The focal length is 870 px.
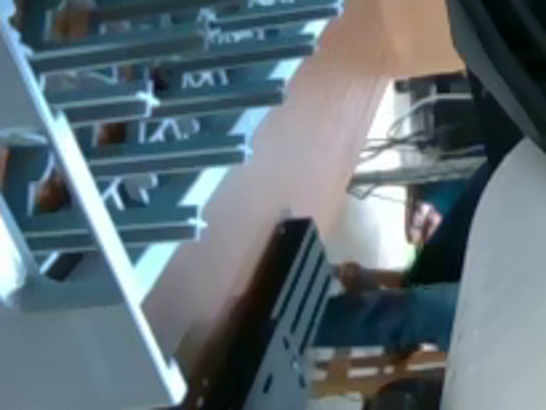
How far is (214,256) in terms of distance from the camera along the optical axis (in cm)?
54.0

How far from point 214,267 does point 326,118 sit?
0.23 meters

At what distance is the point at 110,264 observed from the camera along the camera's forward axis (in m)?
0.28

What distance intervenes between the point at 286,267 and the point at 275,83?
0.660ft

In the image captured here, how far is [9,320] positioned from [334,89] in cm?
48.5

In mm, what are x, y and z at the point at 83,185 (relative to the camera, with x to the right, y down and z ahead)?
(-53, -6, 265)

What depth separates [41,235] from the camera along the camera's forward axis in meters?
0.29

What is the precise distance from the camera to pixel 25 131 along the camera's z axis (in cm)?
25.5

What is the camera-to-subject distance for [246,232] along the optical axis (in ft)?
1.90

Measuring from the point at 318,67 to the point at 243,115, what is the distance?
302 millimetres

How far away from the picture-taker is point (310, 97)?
2.275 feet

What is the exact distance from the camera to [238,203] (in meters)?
0.57

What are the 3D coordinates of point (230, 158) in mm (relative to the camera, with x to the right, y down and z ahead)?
(-16, -20, 374)

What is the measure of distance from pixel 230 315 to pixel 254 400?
0.06 meters

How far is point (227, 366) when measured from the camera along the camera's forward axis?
1.747 feet

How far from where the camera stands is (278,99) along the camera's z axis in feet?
1.37

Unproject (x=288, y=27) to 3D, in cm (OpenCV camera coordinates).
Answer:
(1.1, -11.1, 53.9)
